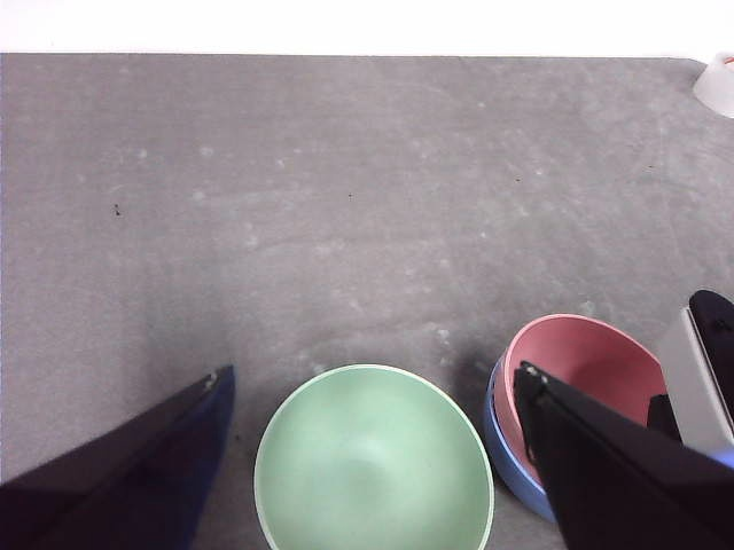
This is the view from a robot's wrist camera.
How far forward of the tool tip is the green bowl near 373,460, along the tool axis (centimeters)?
20.3
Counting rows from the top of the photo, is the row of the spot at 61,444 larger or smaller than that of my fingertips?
larger
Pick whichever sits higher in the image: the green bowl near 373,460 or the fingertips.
the fingertips
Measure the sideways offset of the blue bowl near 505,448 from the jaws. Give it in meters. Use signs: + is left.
-0.089
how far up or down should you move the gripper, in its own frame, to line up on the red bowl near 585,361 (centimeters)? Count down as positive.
14.0
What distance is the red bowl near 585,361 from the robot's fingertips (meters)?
0.335
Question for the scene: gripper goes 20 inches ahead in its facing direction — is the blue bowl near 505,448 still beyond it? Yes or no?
no
